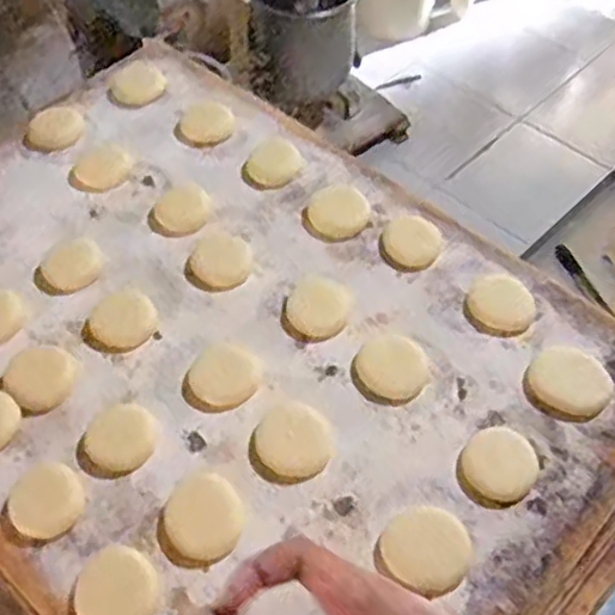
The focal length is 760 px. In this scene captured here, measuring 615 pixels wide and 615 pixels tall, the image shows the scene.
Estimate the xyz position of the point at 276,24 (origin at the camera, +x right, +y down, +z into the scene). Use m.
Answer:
(-0.071, -0.687, 1.897)

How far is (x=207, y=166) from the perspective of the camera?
26.74 inches

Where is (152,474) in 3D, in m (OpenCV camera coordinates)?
(-0.102, 0.111, 0.505)

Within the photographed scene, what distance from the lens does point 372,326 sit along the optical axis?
1.866 feet

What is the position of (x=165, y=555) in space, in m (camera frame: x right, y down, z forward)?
(-0.087, 0.155, 0.471)

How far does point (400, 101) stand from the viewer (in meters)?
2.455

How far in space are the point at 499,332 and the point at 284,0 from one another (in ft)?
4.787

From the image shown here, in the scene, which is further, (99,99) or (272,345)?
(99,99)

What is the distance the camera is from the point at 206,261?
614mm

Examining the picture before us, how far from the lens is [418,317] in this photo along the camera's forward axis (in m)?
0.575

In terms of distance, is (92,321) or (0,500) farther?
(92,321)

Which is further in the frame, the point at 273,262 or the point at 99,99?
the point at 99,99

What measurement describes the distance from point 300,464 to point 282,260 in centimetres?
18.1

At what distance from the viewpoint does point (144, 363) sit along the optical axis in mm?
559

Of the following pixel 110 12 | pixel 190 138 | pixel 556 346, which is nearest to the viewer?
pixel 556 346

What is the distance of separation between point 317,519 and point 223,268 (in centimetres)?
22.2

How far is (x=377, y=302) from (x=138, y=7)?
4.337 ft

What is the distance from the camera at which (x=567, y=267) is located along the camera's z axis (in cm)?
206.0

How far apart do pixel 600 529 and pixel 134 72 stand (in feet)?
1.925

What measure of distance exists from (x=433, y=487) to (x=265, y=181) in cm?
31.2

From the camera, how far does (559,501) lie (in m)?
0.485

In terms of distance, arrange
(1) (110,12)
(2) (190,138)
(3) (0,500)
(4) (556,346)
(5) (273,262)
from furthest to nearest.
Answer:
1. (1) (110,12)
2. (2) (190,138)
3. (5) (273,262)
4. (4) (556,346)
5. (3) (0,500)

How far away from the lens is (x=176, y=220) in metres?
0.641
